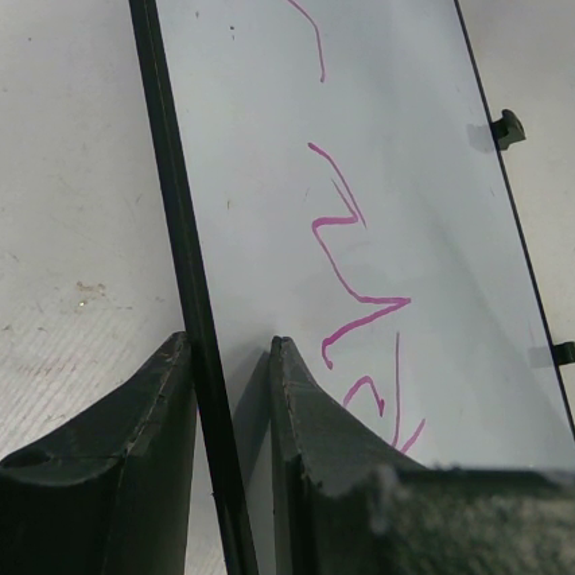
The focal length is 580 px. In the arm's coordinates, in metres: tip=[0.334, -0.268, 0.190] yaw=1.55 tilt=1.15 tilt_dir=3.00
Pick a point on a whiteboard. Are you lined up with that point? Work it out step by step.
Whiteboard: at (364, 251)
Going straight down, the gripper lands at: (232, 348)
Error right in the picture: about 0.052 m
Error up in the picture: about 0.040 m
Picture right, in the arm's axes = (cos(yaw), sin(yaw)) = (cos(1.55), sin(1.55)) = (0.021, 1.000)
Picture up, in the arm's axes = (-sin(yaw), cos(yaw)) = (-1.000, 0.021)
Move = error right * picture right + error up * picture up = 0.052 * (0.021, 1.000) + 0.040 * (-1.000, 0.021) = (-0.039, 0.053) m
Target = tip + move = (0.334, -0.268) + (-0.039, 0.053) = (0.295, -0.215) m
Distance to move = sqrt((-0.039)^2 + 0.053^2) = 0.066 m
Lined up (within 0.02 m)? 0.066 >= 0.02, so no
